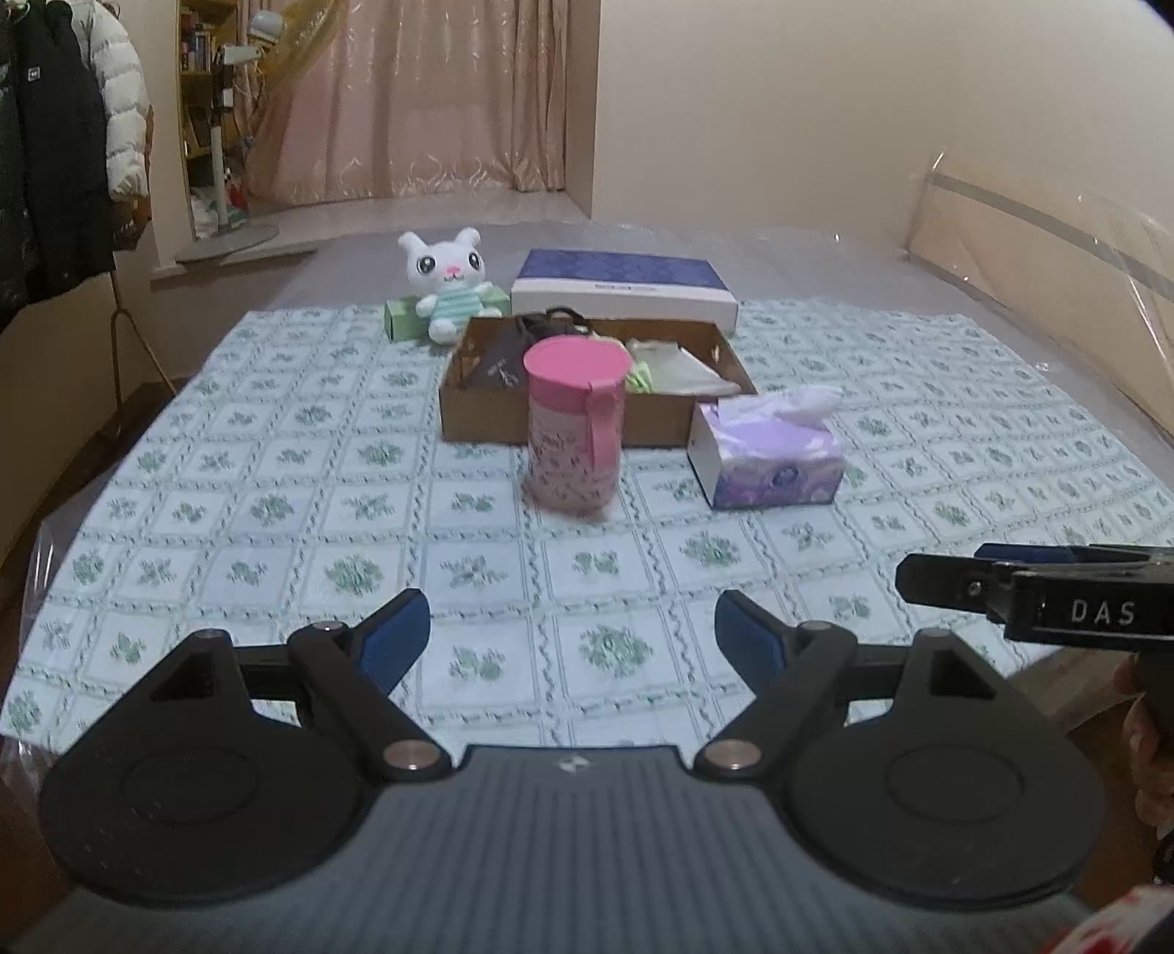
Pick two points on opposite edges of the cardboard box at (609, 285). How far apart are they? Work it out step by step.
True span ≈ 35.7 cm
Edge pixels: (517, 277), (736, 298)
Span in pixels = sqrt((736 - 517)^2 + (298 - 277)^2) = 220 px
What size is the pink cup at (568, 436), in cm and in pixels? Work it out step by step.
True span ≈ 15.7 cm
Edge pixels: (560, 510), (580, 337)
Span in pixels = sqrt((580 - 560)^2 + (510 - 337)^2) = 174 px
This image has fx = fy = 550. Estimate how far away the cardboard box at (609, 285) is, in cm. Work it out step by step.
Distance = focal length * true span / span in pixels = 550 * 35.7 / 220 = 89.2 cm
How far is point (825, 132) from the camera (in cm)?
142.4
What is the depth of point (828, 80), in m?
1.312
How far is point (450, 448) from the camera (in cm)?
56.8
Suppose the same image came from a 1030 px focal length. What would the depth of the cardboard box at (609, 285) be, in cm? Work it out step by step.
Distance = focal length * true span / span in pixels = 1030 * 35.7 / 220 = 167.1 cm
